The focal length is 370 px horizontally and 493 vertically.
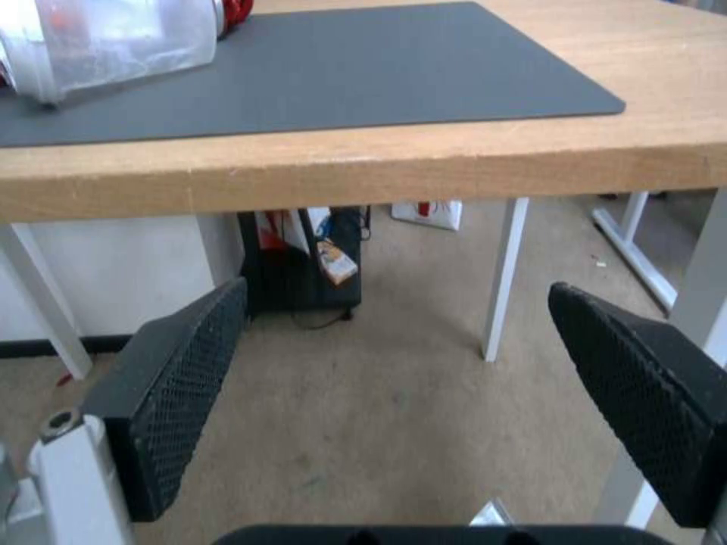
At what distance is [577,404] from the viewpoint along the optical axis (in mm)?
968

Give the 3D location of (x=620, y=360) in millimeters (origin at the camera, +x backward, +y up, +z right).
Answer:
(-89, -16, 63)

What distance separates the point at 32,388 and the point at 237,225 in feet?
2.203

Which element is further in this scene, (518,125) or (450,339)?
(450,339)

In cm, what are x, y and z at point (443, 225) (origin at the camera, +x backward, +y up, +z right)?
(-154.6, 15.1, 32.8)

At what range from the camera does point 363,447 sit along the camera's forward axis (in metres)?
0.909

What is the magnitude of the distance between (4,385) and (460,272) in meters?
1.448

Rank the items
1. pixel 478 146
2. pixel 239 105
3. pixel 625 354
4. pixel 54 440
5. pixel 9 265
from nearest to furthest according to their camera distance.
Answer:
pixel 54 440 → pixel 625 354 → pixel 478 146 → pixel 239 105 → pixel 9 265

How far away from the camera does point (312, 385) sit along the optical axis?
103.7cm

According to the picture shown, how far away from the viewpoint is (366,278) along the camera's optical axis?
1344 mm

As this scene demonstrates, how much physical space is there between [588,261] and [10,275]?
177.7 centimetres

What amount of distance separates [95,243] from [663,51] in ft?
3.822

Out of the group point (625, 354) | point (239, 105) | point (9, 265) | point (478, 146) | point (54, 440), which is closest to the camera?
point (54, 440)

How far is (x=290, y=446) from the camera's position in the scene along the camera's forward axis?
2.994ft

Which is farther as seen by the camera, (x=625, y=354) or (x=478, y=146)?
(x=478, y=146)

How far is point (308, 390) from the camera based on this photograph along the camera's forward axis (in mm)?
1025

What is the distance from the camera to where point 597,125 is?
0.198 metres

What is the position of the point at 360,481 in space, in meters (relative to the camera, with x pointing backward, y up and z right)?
(-0.852, -0.362, -0.012)

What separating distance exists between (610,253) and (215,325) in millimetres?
1651

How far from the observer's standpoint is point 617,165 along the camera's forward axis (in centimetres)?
18.2

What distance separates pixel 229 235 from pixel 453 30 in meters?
0.931

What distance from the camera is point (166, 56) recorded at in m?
0.296

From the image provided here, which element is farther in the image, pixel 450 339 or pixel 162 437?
pixel 450 339
